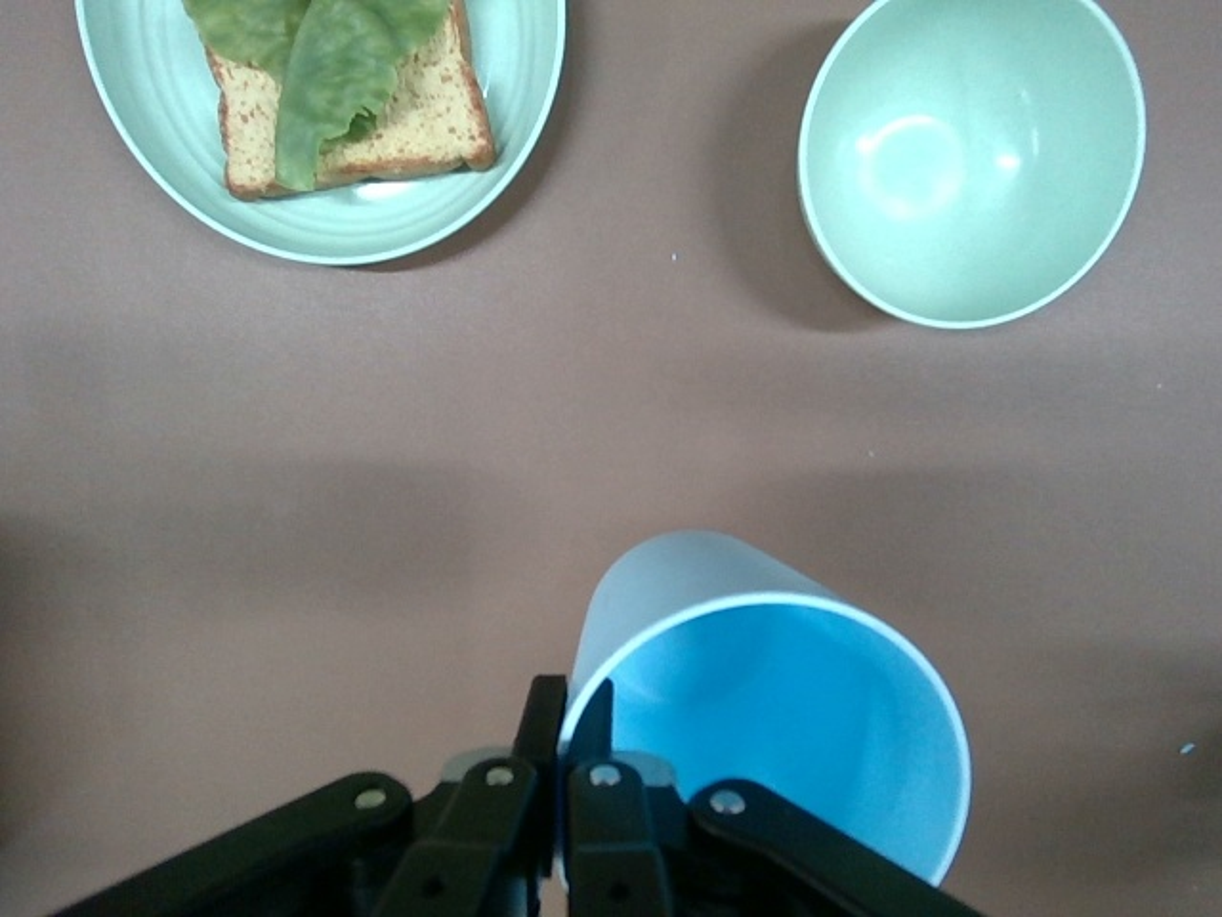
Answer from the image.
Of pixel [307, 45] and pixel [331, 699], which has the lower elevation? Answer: pixel [331, 699]
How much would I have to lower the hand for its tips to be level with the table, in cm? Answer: approx. 20.8 centimetres
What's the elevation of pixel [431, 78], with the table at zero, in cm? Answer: approx. 2.4 centimetres
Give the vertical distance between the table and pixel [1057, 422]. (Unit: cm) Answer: approx. 0.0 centimetres
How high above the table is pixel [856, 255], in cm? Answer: approx. 2.3 centimetres
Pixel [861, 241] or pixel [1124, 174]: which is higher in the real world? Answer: pixel [1124, 174]
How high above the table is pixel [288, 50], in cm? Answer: approx. 2.9 centimetres
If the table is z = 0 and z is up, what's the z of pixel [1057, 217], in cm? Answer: approx. 3.4 centimetres
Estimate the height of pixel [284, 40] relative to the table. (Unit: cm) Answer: approx. 3.0 centimetres
